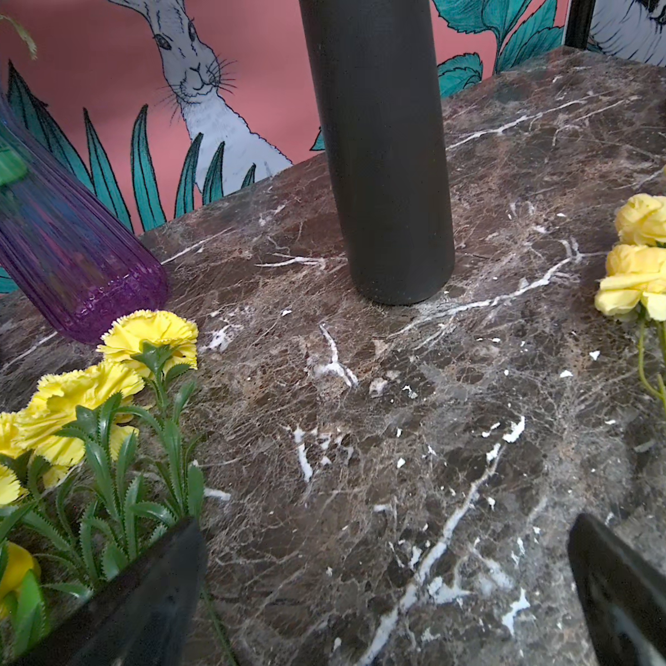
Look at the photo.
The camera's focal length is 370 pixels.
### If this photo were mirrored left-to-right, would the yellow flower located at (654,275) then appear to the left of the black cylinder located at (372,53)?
Yes.

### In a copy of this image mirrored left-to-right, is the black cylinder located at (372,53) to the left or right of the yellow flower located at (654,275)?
Right.

